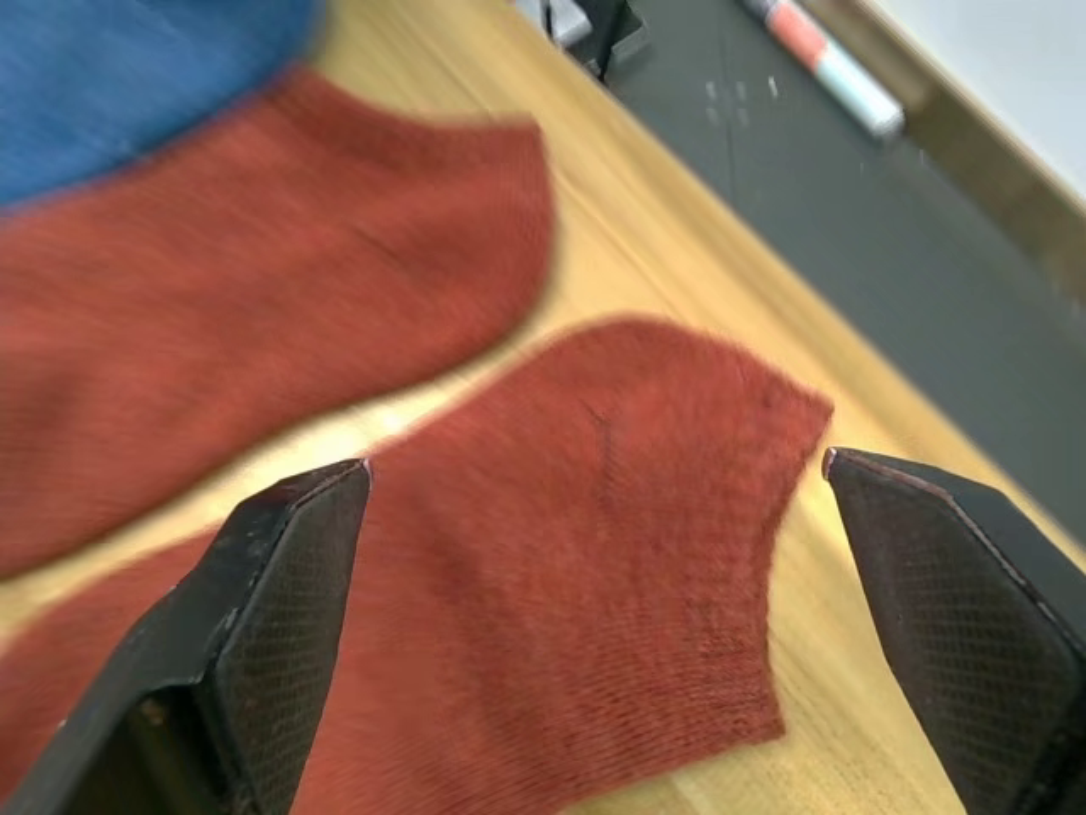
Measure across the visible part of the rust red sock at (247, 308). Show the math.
Actual span ≈ 8.4 cm
Opposite edges: (170, 148), (300, 418)
Apparent span = √((300 - 170)² + (418 - 148)²) = 300 px
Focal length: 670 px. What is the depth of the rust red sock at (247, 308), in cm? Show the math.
Depth = focal length × actual span / apparent span = 670 × 8.4 / 300 = 18.8 cm
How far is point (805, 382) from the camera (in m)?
0.193
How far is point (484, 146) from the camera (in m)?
0.203
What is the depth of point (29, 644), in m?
0.161
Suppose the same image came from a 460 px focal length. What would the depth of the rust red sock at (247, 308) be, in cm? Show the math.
Depth = focal length × actual span / apparent span = 460 × 8.4 / 300 = 12.9 cm
